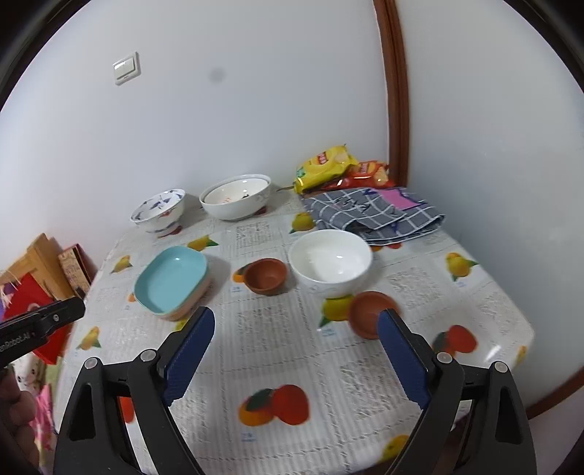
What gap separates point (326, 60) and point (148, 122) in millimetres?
554

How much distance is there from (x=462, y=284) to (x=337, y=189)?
411mm

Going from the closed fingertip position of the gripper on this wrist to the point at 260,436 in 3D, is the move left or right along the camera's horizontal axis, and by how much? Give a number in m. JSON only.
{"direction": "left", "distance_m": 0.042}

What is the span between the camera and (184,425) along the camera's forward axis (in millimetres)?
188

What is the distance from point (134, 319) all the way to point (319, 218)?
42.5cm

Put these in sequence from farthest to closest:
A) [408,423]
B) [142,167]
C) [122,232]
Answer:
[122,232] > [142,167] > [408,423]

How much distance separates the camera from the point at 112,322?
12.64 inches

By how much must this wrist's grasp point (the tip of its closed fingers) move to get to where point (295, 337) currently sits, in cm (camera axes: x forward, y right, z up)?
(15.9, -0.3, -8.2)

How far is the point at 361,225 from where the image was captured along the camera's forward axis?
16.10 inches

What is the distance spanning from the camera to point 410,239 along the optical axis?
16.46 inches

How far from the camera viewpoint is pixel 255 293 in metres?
0.347

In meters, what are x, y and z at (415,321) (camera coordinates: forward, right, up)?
(0.279, 0.171, -0.103)

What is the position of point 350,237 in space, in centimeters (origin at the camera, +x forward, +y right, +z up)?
(36.1, 8.8, 2.0)

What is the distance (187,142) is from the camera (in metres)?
0.553

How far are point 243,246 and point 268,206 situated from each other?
173 mm

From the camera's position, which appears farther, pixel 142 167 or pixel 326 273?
pixel 142 167

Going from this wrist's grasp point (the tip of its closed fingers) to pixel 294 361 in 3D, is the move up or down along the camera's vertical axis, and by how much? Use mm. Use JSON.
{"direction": "down", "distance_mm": 105}

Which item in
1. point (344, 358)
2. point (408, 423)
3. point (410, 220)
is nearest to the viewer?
point (408, 423)

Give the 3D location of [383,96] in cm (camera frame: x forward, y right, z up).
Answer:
(57.6, 28.7, 50.3)

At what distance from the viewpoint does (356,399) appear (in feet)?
0.694

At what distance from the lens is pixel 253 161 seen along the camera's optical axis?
0.638 metres

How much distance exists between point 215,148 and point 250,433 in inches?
26.35

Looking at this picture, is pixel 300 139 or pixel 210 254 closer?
pixel 210 254

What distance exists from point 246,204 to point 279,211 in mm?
96

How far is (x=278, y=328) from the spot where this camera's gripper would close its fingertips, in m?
0.191

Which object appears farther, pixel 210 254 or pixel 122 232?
pixel 122 232

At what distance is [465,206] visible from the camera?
1.523ft
